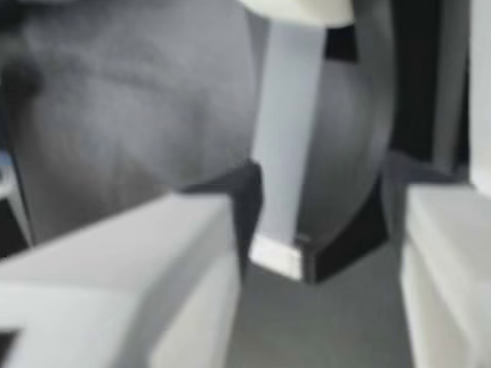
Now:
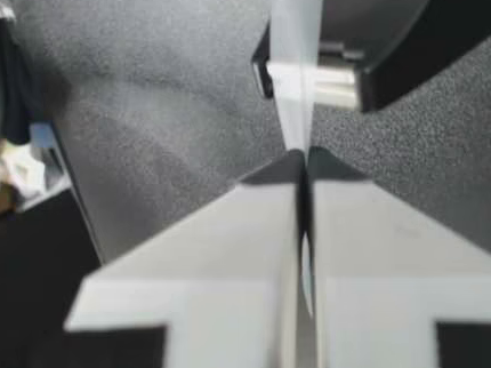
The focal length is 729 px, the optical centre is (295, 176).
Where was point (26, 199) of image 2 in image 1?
out of view
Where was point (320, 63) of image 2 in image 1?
[276, 240]
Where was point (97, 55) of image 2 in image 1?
[74, 132]
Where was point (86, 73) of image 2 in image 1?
[60, 145]
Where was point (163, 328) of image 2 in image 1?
on the gripper
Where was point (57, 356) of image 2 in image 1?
on the gripper
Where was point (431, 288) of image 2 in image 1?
on the gripper
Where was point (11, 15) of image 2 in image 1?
out of view
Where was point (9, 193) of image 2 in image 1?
out of view
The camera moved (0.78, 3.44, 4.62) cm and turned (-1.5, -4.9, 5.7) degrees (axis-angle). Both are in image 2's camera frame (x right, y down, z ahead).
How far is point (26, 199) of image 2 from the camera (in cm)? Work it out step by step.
In image 1: out of view, so can't triangulate
Depth by eye ≈ 184.5 cm
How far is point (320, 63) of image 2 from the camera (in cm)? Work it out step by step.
In image 1: (276, 240)
Lens distortion: small
Corrected for the turn = (276, 240) rotated by (1.5, 4.9, -5.7) degrees = (344, 219)
Shift in y = 219 - 63 = 156 px
Pixels from centre = 219 - 176 = 43 px
Depth = (focal length · move down - pixels from centre · move ahead) / shift = (729 · 3.44 - 43 · 4.62) / 156 = (2507.76 - 198.66) / 156 = 2309.1 / 156 = 14.8 cm
